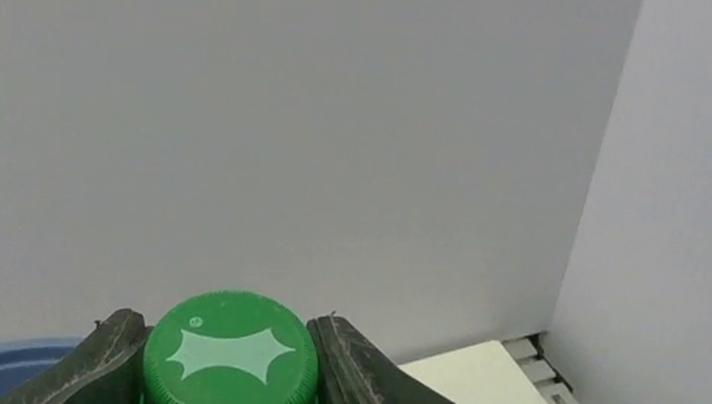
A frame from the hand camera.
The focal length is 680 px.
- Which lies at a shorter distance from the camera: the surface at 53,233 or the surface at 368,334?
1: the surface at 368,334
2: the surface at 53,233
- 2: the surface at 53,233
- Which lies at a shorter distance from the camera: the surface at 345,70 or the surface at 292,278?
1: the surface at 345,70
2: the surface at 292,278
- 1: the surface at 345,70
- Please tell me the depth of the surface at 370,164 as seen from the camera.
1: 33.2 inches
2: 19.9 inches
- 2: 19.9 inches
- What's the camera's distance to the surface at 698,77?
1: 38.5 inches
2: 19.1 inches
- 2: 19.1 inches
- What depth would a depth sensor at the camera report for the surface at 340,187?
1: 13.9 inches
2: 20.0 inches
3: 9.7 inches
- 2: 20.0 inches
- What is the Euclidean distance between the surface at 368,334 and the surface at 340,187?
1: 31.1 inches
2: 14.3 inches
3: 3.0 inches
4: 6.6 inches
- 4: 6.6 inches
